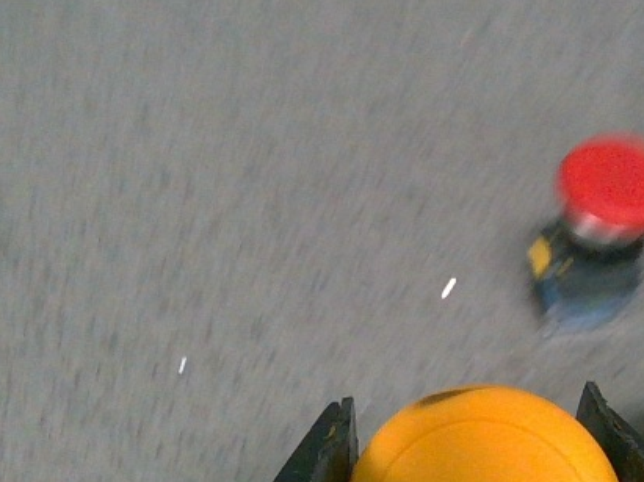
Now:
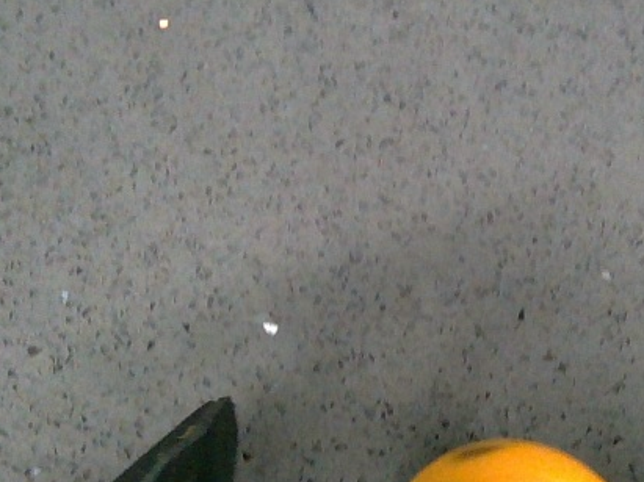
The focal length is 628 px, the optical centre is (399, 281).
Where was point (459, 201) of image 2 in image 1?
out of view
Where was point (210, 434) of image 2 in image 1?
on the gripper
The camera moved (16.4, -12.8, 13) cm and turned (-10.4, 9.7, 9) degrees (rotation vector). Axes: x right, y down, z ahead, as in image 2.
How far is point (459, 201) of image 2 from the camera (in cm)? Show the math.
In image 1: out of view, so can't triangulate
Depth ≈ 18.8 cm
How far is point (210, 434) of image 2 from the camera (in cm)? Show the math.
In image 1: it moves with the camera, so can't triangulate
Depth ≈ 8.7 cm
